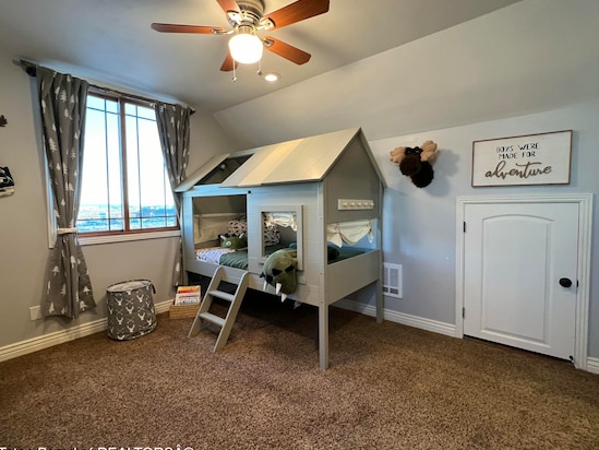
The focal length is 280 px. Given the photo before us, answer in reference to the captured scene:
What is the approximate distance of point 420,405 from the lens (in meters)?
1.84

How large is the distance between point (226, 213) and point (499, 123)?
11.0 ft

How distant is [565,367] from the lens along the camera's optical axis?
2231mm

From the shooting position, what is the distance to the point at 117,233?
3027 mm

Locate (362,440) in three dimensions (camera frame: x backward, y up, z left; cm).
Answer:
(-158, -119, -35)

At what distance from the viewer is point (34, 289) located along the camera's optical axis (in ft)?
8.22

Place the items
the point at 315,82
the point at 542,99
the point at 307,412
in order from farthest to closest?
the point at 315,82 > the point at 542,99 > the point at 307,412

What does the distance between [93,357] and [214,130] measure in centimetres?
295

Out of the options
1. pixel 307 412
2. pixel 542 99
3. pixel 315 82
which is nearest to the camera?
pixel 307 412

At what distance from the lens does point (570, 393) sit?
6.37ft

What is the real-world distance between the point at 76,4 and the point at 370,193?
8.69 ft

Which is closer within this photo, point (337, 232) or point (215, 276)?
point (337, 232)

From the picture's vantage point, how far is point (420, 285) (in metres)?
2.95

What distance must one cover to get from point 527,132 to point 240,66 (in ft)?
8.41

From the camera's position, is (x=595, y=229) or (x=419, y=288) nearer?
(x=595, y=229)

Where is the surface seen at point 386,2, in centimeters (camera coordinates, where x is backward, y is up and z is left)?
(-169, 140, -55)

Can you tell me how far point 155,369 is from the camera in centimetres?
224

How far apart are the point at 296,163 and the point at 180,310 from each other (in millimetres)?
2176

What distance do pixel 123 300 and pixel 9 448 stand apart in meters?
1.25

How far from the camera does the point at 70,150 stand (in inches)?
101

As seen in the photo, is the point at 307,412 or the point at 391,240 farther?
the point at 391,240

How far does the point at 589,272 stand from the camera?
2.13 metres

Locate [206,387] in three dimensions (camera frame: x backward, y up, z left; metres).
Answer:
(-2.03, -1.16, 0.67)
